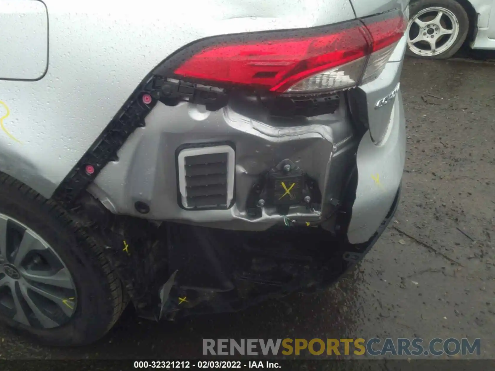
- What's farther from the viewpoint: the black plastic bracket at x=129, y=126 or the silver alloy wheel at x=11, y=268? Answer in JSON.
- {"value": "silver alloy wheel"}
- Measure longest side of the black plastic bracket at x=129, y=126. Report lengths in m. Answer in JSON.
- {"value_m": 0.43}
